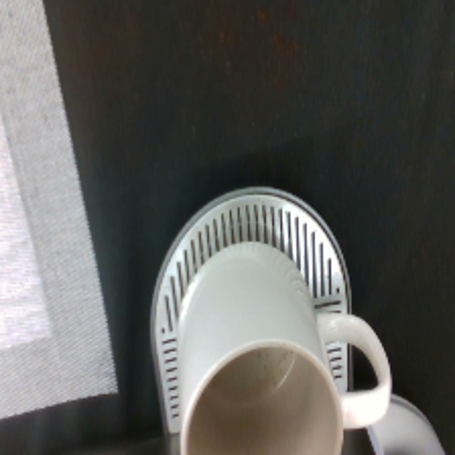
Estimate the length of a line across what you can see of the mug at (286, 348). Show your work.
Physical size ≈ 13.3 cm
Edge pixels: (179, 348), (382, 348)
Apparent size = 382 - 179 = 203 px
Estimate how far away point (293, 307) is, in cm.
30.6
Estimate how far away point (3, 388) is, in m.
0.392
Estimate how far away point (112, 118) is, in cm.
34.2
